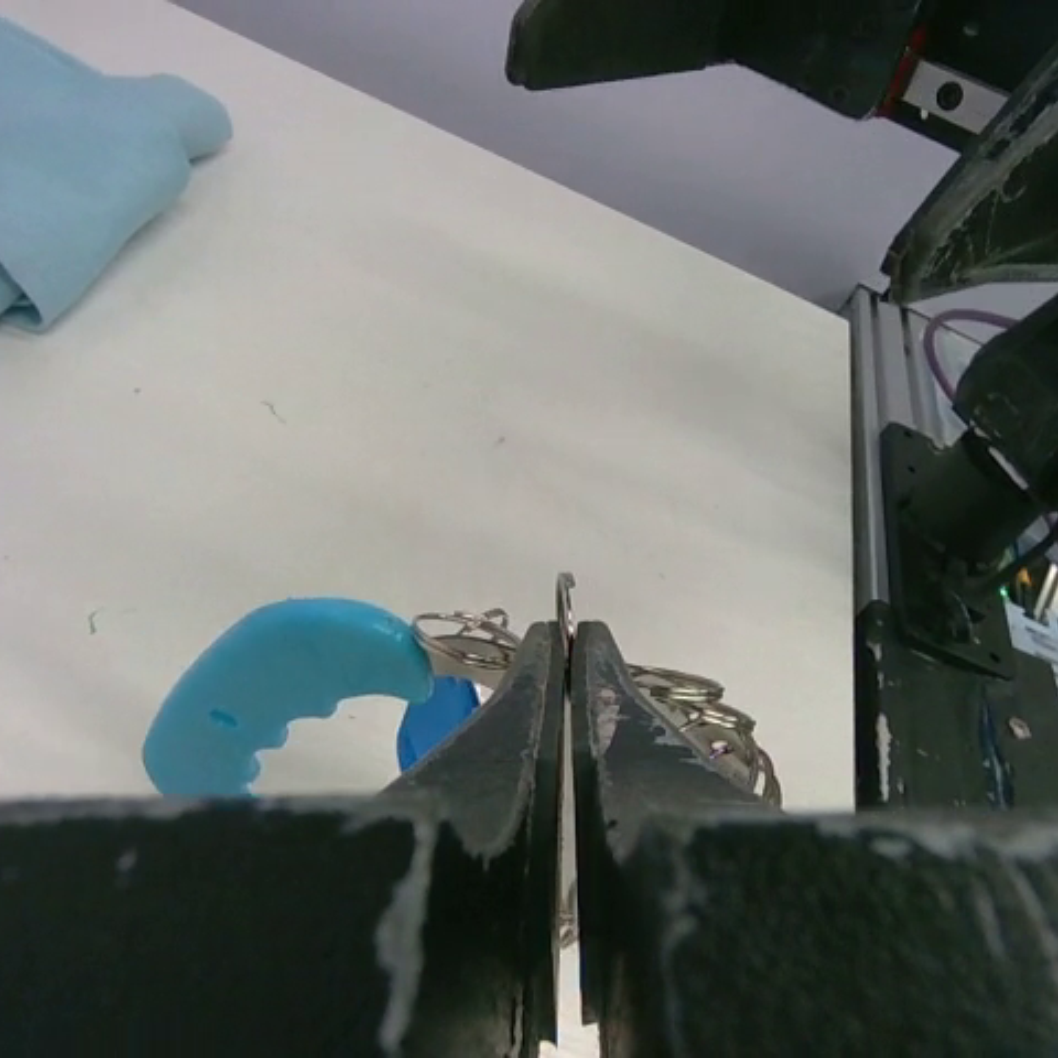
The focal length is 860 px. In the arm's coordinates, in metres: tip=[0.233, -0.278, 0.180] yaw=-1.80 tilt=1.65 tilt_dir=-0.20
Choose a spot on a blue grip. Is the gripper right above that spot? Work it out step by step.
Blue grip: pixel (300, 655)
Spot straight below the gripper: (404, 957)
Error right in the image ≈ -0.044 m
Error up in the image ≈ 0.010 m
Image right, in the arm's axes = (cos(yaw), sin(yaw)) = (cos(-1.80), sin(-1.80)) = (-0.227, -0.974)
Image up, in the arm's axes = (-sin(yaw), cos(yaw)) = (0.974, -0.227)
Move = error right × image right + error up × image up = -0.044 × (-0.227, -0.974) + 0.010 × (0.974, -0.227) = (0.020, 0.041) m
New position = tip + move = (0.233, -0.278) + (0.020, 0.041) = (0.253, -0.237) m
Distance to move = √(0.020² + 0.041²) = 0.046 m
Lined up (within 0.02 m)? 0.046 ≥ 0.02, so no
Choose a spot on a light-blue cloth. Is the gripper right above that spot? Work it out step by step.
Light-blue cloth: pixel (18, 164)
Spot straight below the gripper: (404, 957)
Error right in the image ≈ -0.227 m
Error up in the image ≈ 0.299 m
Image right, in the arm's axes = (cos(yaw), sin(yaw)) = (cos(-1.80), sin(-1.80)) = (-0.227, -0.974)
Image up, in the arm's axes = (-sin(yaw), cos(yaw)) = (0.974, -0.227)
Move = error right × image right + error up × image up = -0.227 × (-0.227, -0.974) + 0.299 × (0.974, -0.227) = (0.343, 0.153) m
New position = tip + move = (0.233, -0.278) + (0.343, 0.153) = (0.576, -0.125) m
Distance to move = √(0.343² + 0.153²) = 0.376 m
Lined up (within 0.02 m)? 0.376 ≥ 0.02, so no
